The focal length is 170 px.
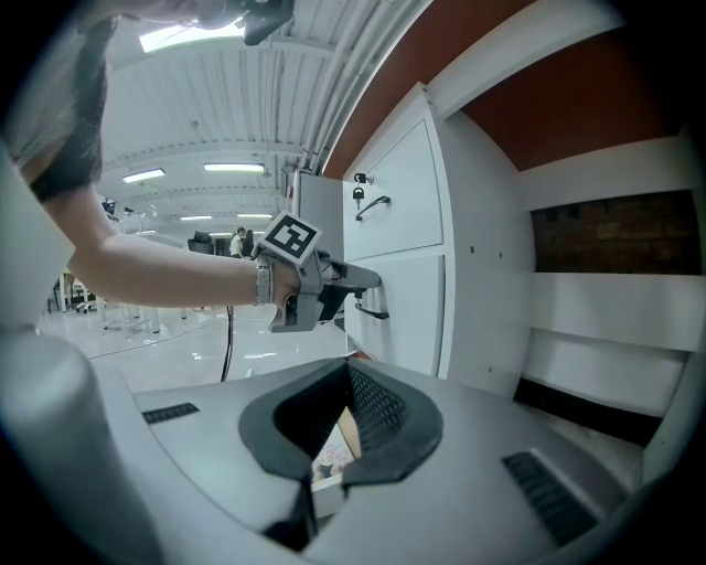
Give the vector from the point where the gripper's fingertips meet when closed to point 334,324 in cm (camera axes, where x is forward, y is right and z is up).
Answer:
(128.5, -11.6, -35.2)

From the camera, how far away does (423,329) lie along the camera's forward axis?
0.197 meters

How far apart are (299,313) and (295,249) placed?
8.3 cm

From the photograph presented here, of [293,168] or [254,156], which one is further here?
[293,168]

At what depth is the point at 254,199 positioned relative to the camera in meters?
3.896

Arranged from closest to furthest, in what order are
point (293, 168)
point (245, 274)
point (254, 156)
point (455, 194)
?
point (455, 194) < point (245, 274) < point (254, 156) < point (293, 168)

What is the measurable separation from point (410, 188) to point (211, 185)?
5355 millimetres

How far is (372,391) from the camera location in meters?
0.076

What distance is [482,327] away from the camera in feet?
0.601

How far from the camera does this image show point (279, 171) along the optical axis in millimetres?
3325

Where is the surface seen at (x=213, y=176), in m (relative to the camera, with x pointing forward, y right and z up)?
(2.974, -3.248, 2.435)

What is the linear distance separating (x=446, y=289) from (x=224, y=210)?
548.2cm

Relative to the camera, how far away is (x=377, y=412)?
0.070m

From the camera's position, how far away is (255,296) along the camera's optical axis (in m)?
0.200

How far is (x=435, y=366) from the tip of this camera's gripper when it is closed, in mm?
141

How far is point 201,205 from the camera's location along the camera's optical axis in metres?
3.597

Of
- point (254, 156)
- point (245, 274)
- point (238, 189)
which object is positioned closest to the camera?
point (245, 274)

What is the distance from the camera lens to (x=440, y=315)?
0.568 ft

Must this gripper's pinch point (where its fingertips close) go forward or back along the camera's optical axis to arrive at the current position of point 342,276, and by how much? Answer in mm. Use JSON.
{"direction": "forward", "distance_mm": 135}

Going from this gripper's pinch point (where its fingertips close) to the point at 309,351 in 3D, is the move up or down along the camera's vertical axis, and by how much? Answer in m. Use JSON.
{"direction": "down", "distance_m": 0.375}

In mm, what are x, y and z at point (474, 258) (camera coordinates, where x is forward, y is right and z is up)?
(170, 149, 22)

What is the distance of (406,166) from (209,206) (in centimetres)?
562.4

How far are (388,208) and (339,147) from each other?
0.216 metres

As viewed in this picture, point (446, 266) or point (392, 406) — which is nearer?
point (392, 406)

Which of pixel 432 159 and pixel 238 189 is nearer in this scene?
pixel 432 159

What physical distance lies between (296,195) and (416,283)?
175.1 centimetres

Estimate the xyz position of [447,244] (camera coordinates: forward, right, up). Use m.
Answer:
(0.162, 0.105, 0.035)
